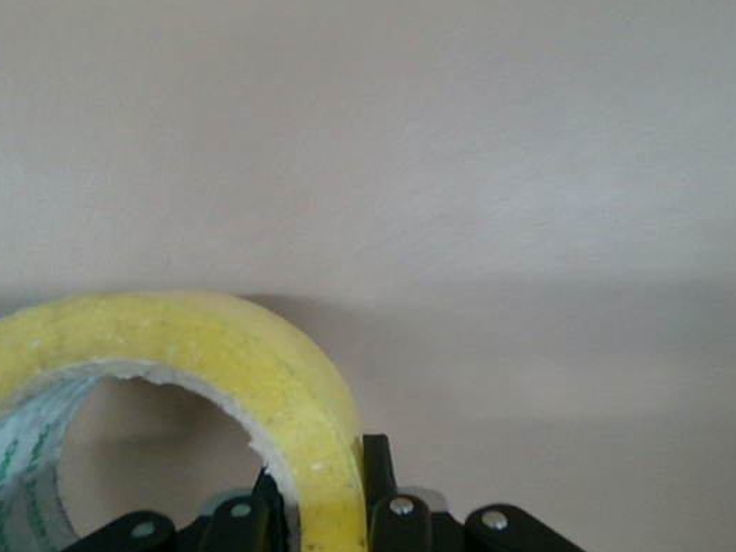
Query: Can you tell how far the spot at 684,319 is from the camera?
Result: 211 millimetres.
Query: what's the real distance the tape at pixel 195,334 to the spot at 11,347
Result: 41 millimetres.
Query: Could you estimate how far the spot at 417,299 is from the camera?
Result: 198 millimetres.
Query: Looking at this photo, what's the depth of the tape at pixel 195,334?
Result: 118 millimetres.
Query: Which one is less deep in the scene, the spot at 11,347 or the spot at 245,75?
Result: The spot at 11,347.
Query: How far does the camera sit from the spot at 183,218?
Result: 187 millimetres.
